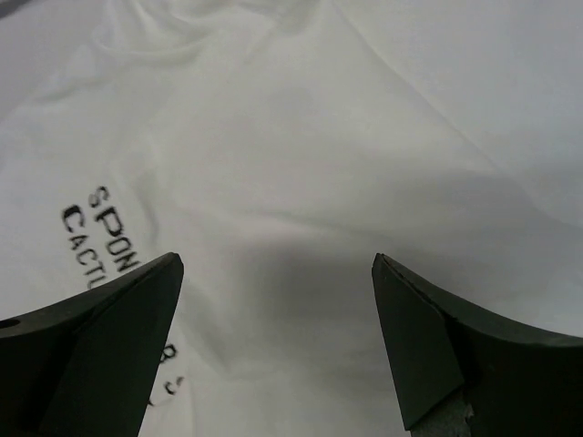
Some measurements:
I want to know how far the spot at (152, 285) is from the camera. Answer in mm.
120 mm

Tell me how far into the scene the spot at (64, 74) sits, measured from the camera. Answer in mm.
251 mm

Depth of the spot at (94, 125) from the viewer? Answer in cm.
24.7 cm

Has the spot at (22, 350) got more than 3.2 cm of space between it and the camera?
yes

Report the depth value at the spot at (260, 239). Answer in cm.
21.7 cm

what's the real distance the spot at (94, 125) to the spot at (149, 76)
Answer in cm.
5.6 cm

